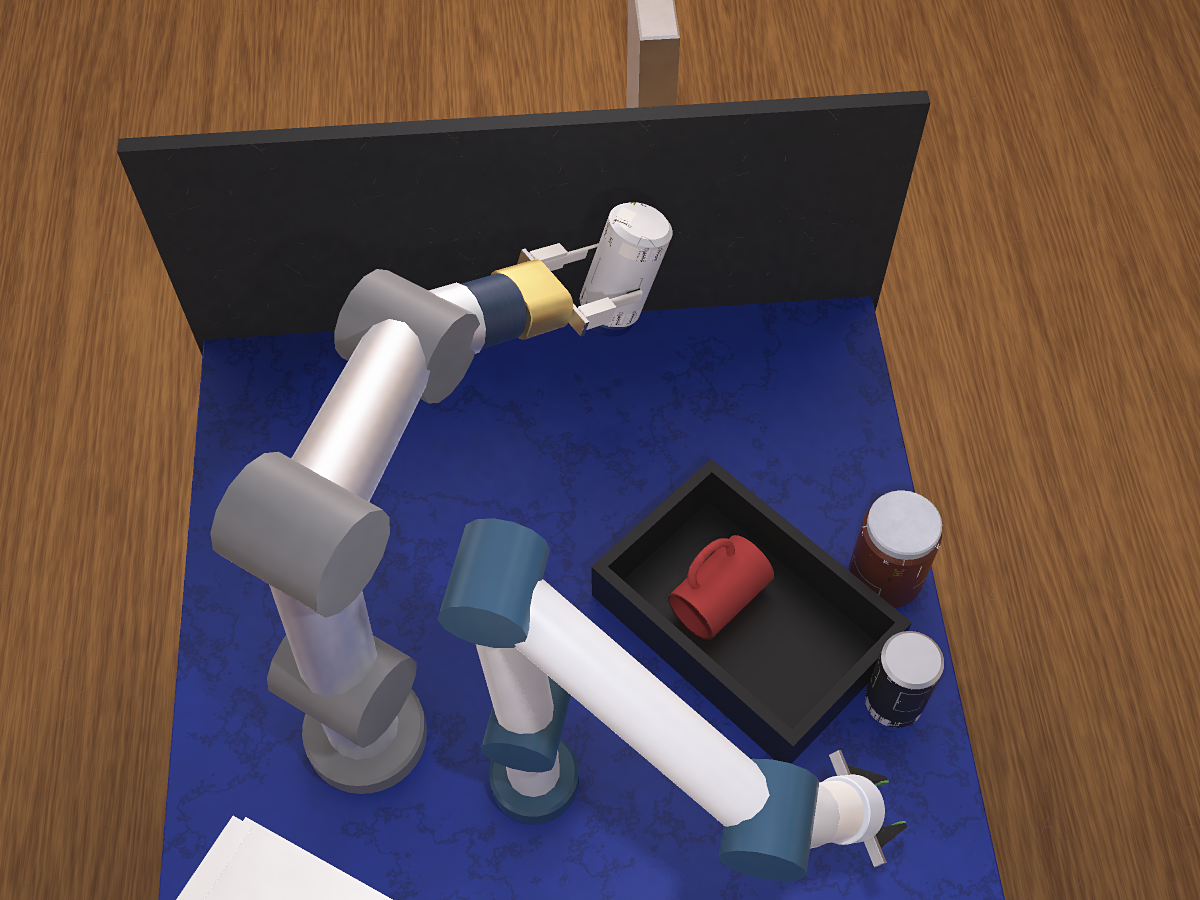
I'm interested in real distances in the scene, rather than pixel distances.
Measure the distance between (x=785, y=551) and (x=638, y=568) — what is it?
0.174m

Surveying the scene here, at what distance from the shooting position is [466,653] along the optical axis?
1.647m

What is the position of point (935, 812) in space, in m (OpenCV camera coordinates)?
(0.362, 0.391, 1.549)

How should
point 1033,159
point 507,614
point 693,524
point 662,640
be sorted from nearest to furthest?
point 507,614 < point 662,640 < point 693,524 < point 1033,159

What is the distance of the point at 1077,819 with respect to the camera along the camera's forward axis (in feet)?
7.389

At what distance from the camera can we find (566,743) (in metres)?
1.558

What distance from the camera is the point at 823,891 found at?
1.505 meters

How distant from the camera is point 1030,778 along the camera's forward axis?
2.287m

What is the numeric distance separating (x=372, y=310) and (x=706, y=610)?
0.499 meters

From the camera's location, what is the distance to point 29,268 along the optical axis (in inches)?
111.55

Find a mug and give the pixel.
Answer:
[720, 585]

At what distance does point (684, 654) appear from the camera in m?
1.578

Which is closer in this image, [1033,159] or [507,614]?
[507,614]

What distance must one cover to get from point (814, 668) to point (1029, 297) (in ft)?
4.609

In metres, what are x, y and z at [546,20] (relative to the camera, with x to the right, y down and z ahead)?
(-0.119, -0.955, 3.192)

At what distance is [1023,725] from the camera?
91.85 inches

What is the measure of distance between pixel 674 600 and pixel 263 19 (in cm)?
209.1

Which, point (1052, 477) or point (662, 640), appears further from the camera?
point (1052, 477)
